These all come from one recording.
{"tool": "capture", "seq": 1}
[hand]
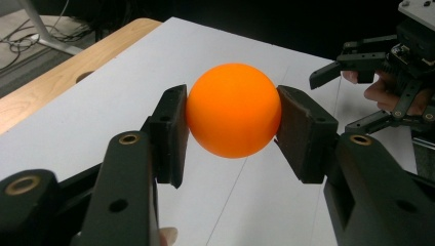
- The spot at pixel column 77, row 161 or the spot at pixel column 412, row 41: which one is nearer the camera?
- The spot at pixel column 412, row 41
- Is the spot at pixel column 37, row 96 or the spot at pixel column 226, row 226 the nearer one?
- The spot at pixel column 226, row 226
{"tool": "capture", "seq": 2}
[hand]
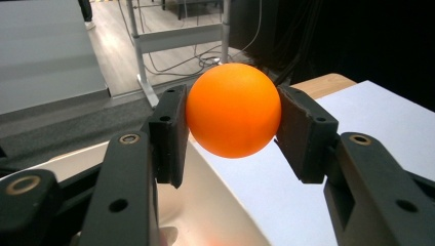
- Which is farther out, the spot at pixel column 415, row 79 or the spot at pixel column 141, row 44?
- The spot at pixel column 141, row 44
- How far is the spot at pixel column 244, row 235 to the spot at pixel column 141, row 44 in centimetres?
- 167.2 cm
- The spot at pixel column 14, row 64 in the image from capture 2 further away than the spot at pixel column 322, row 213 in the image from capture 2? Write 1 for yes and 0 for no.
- 1
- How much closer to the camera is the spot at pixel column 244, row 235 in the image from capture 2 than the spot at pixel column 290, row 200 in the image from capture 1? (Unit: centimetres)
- 7.6 cm
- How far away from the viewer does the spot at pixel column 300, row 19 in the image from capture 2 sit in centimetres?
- 159.0 cm
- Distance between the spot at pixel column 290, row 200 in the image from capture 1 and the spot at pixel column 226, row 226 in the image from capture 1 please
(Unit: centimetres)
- 7.8 cm
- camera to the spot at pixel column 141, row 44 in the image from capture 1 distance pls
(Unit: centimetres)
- 45.0 cm
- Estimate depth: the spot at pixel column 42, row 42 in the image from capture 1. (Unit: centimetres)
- 162.9 cm
